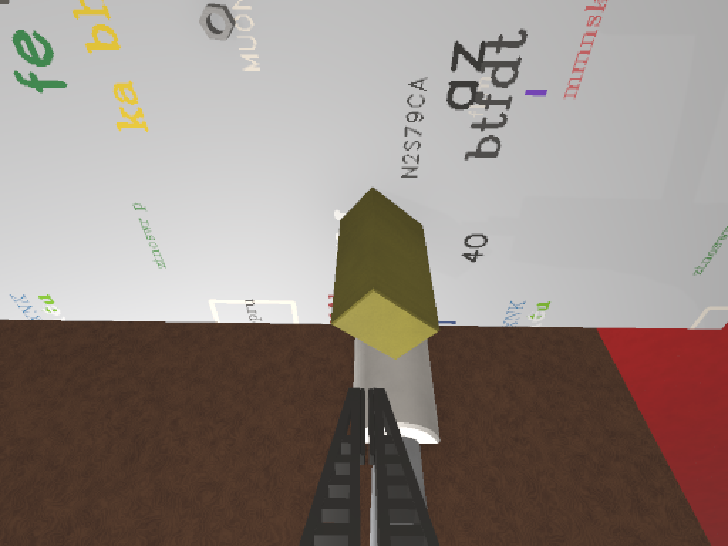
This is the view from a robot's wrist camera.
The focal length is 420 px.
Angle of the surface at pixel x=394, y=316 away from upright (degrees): 90
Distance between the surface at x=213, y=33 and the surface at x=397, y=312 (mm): 150
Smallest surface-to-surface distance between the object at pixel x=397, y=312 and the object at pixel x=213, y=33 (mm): 103
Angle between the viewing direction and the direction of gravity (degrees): 41
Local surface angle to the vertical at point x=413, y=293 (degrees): 0
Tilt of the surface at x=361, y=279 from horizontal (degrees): 90
